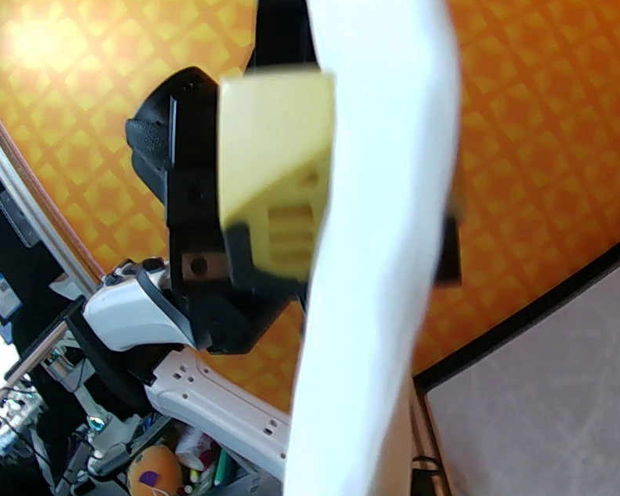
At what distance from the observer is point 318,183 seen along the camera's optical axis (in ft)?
0.34

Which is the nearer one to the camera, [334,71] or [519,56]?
[334,71]

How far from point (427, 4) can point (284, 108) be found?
1.66 inches

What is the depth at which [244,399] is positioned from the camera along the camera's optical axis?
469mm

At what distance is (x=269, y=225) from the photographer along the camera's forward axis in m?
0.12

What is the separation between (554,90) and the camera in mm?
636

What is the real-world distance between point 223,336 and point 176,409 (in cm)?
20.9

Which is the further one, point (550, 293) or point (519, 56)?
point (550, 293)

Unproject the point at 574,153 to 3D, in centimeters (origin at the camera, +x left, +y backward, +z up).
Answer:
(-36.8, -66.0, 13.6)

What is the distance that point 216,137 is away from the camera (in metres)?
0.17

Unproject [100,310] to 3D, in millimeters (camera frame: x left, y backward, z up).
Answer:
(188, -437, -53)

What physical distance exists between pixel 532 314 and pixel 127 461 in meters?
1.03

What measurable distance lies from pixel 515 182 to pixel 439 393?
308 millimetres

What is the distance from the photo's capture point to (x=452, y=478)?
526 millimetres

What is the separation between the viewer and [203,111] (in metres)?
0.17

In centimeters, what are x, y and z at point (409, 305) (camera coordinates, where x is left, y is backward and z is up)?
(-1.4, -7.2, -0.8)

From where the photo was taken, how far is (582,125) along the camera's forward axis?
2.127ft

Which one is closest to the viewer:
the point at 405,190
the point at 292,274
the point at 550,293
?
the point at 405,190

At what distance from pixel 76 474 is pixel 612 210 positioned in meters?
2.60

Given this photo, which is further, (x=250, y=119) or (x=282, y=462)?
(x=282, y=462)

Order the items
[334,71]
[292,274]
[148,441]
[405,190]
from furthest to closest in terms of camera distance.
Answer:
[148,441] → [292,274] → [334,71] → [405,190]

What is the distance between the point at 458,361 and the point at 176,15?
0.62 m

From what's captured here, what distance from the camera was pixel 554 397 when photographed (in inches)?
20.69
